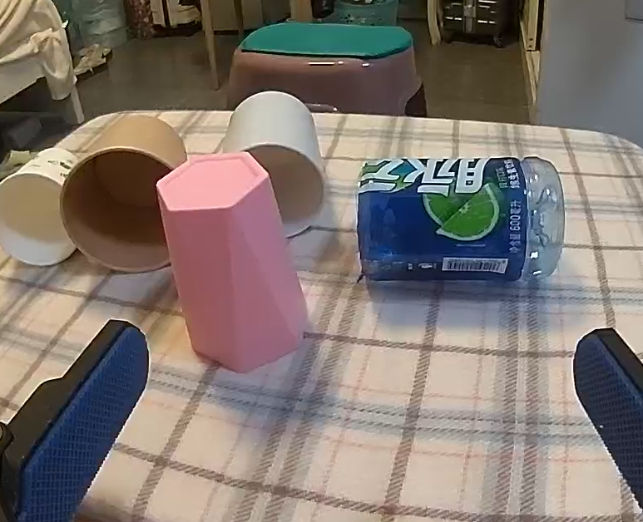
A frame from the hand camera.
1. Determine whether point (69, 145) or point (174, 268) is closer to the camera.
point (174, 268)
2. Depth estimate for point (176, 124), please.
497 mm
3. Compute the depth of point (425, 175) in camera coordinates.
265 mm
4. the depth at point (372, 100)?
782 mm
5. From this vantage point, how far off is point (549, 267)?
256 mm
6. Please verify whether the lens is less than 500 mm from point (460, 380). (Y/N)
Y
